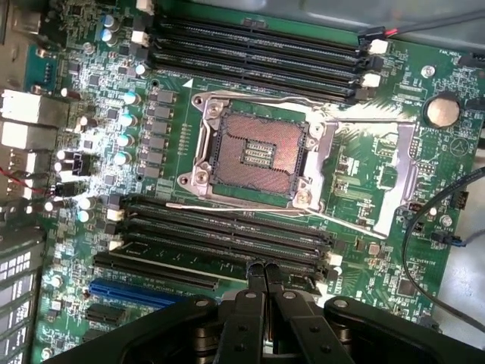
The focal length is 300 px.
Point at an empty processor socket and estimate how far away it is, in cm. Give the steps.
Pixel: (253, 155)
Edges: (217, 146), (301, 160)
Size in pixels = sqrt((301 - 217)^2 + (160 - 146)^2) = 85 px
Physical size ≈ 5.7 cm
Distance = focal length * physical size / size in pixels = 300 * 5.7 / 85 = 20.1 cm
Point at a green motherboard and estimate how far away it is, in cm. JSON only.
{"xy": [363, 174], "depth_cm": 20.2}
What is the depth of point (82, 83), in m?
0.207
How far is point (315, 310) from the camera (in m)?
0.100
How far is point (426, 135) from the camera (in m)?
0.197
